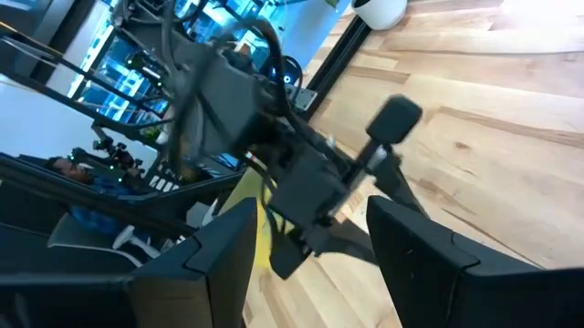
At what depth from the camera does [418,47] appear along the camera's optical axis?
0.536 metres

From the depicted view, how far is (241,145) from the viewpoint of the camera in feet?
0.684

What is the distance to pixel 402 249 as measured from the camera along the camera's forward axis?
8.6 centimetres

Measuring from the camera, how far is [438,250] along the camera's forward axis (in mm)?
69

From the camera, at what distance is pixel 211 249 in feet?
0.221

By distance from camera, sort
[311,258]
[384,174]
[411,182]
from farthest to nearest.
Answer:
[311,258], [411,182], [384,174]

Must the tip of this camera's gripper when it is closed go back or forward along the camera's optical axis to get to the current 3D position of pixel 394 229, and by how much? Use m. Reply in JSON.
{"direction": "back", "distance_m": 0.019}

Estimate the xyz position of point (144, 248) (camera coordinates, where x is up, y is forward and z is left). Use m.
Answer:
(-0.584, 2.007, 0.990)

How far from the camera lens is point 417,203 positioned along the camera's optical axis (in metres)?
0.248

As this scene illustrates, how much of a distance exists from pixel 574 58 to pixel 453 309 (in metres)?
0.421

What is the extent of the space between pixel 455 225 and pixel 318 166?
9.27 inches

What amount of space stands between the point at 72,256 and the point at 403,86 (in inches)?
88.15

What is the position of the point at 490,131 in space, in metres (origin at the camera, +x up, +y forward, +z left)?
(0.038, 0.367, -0.250)

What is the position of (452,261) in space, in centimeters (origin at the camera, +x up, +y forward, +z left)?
(-2.2, 6.5, -3.6)

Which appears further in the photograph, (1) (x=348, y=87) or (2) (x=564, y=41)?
(1) (x=348, y=87)

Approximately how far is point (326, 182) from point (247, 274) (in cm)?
12.3

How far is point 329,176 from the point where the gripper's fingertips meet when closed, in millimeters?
102

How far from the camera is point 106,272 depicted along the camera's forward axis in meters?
1.994

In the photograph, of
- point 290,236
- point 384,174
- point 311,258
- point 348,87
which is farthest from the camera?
point 348,87

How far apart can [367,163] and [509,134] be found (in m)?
0.225

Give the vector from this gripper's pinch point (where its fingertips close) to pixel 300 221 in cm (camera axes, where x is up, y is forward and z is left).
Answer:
(-2.5, 11.1, 0.3)

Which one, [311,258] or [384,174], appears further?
[311,258]

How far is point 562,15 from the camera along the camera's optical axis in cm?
36.6

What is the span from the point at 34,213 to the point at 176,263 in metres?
3.618

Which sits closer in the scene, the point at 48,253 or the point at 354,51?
the point at 354,51

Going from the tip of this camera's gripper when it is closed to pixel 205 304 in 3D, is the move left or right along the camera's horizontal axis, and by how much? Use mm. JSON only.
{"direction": "left", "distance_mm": 27}

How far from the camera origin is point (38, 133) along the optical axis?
3544 millimetres
